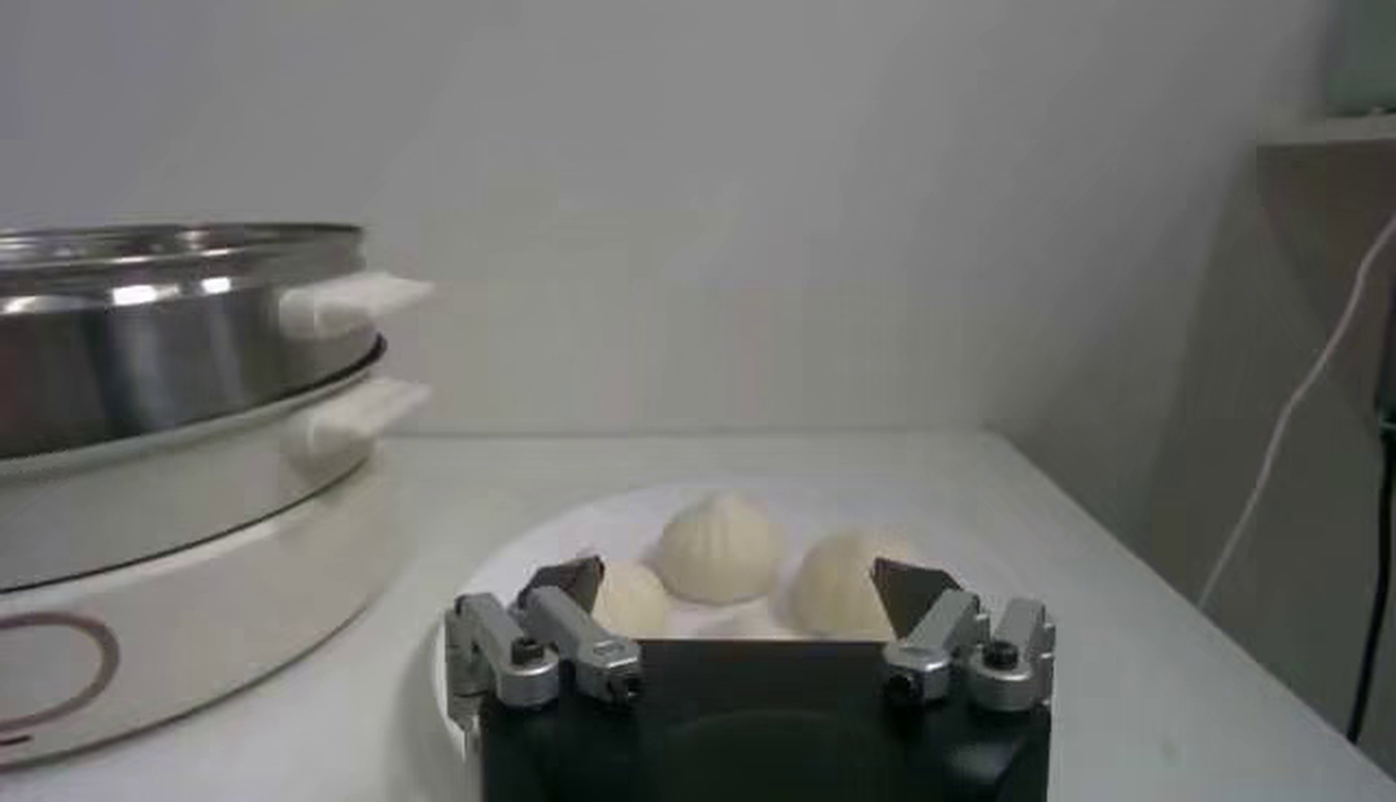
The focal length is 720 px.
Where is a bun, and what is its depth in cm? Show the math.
Location: (718, 545)
Edges: (692, 507), (747, 601)
Apparent size = √((747 - 692)² + (601 - 507)²) = 109 px
Physical size ≈ 6.6 cm
Distance = focal length · physical size / apparent size = 720 · 6.6 / 109 = 43.6 cm
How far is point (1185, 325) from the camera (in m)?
0.687
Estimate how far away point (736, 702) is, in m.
0.144
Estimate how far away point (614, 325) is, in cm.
67.5
